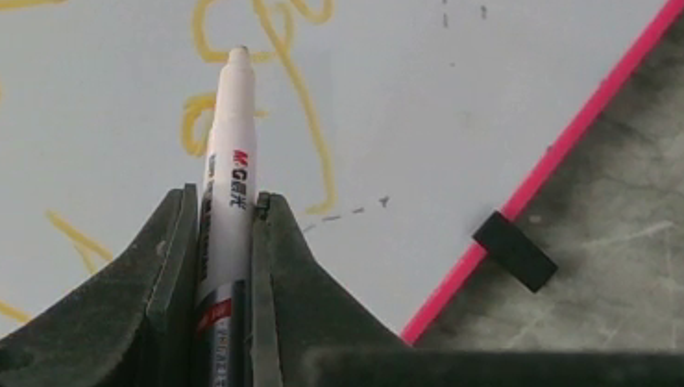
depth from camera for the surface at (283,50)

0.282 meters

How far are the surface at (379,169) and the surface at (169,149) from each other?

0.076 meters

What distance is the surface at (396,199) from the camera at?

0.292 meters

Could you figure out which of the surface at (235,95) and the surface at (78,86) is farther away?

the surface at (78,86)

